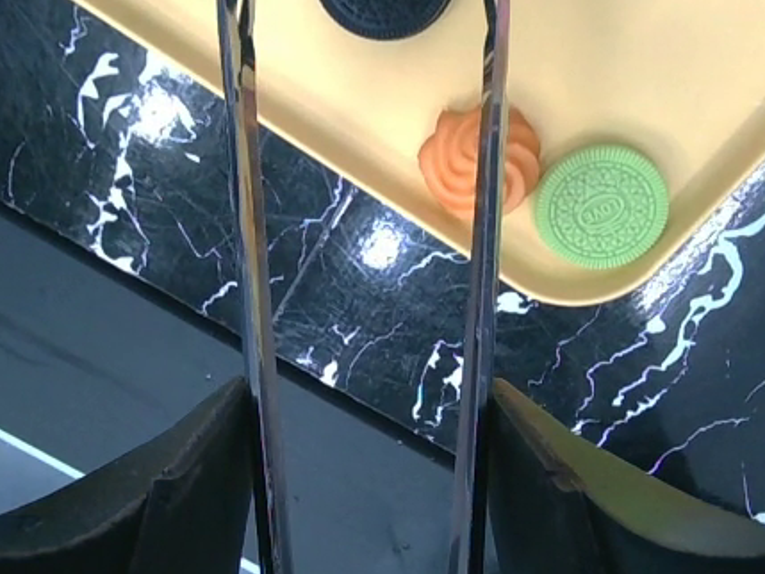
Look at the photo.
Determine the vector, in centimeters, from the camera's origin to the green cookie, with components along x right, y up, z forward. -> (7.9, 3.2, 24.0)
